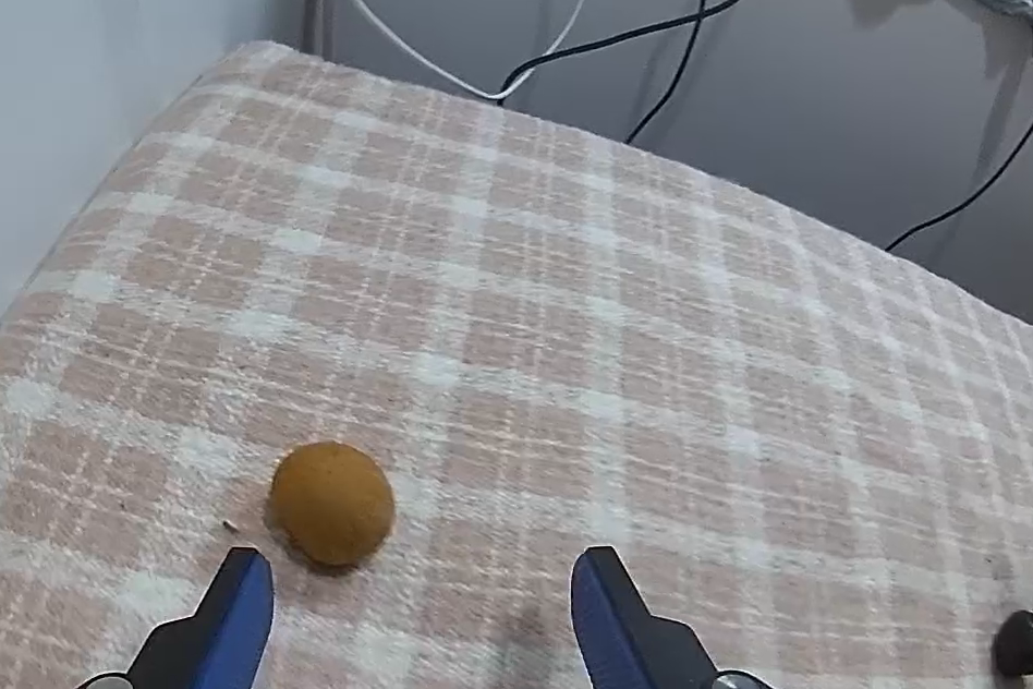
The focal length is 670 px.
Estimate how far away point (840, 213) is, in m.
0.45
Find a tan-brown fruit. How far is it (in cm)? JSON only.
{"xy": [330, 499], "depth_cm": 13.4}
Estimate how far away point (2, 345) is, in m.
0.15
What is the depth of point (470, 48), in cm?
41.2
